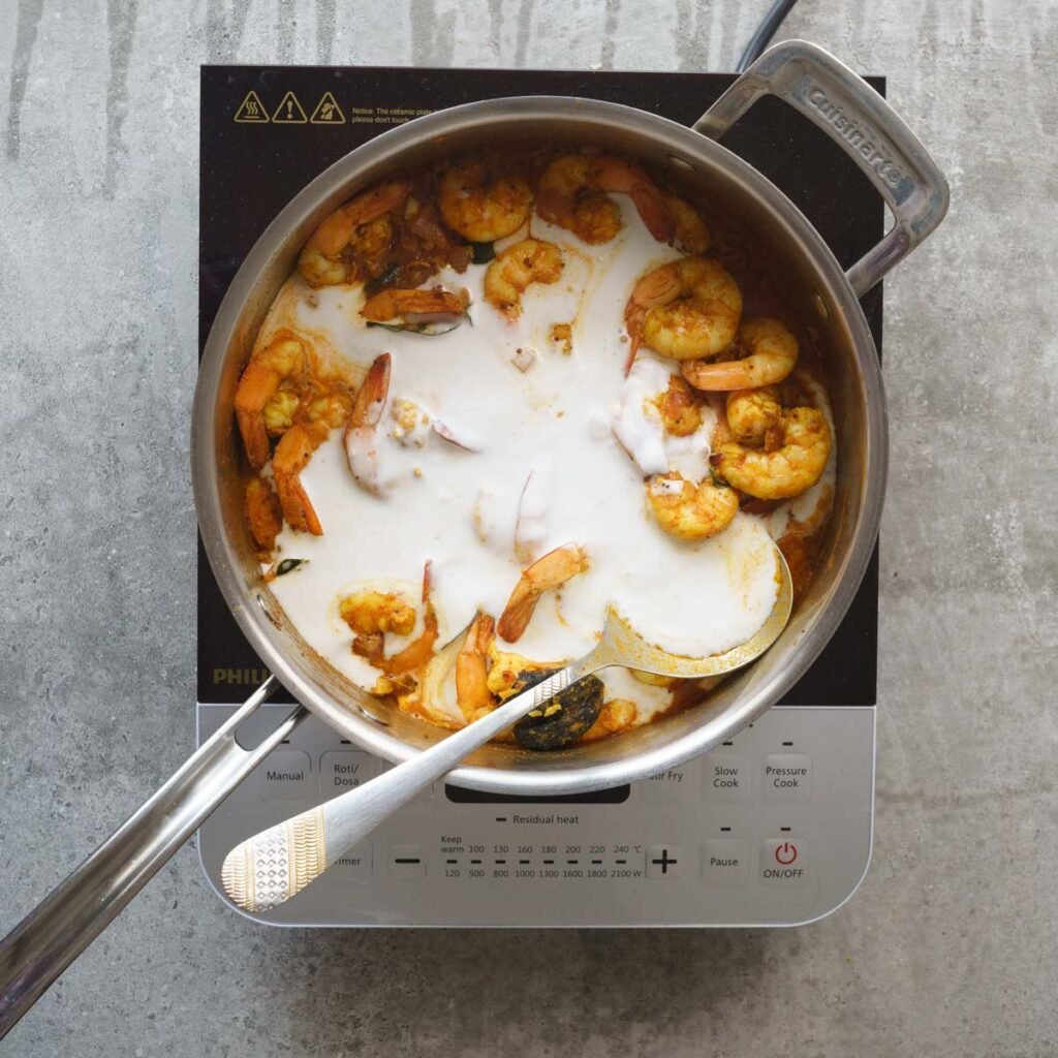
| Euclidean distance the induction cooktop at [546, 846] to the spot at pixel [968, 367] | 275 millimetres. |
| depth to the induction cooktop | 664 millimetres. |
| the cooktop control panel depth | 664 millimetres. |
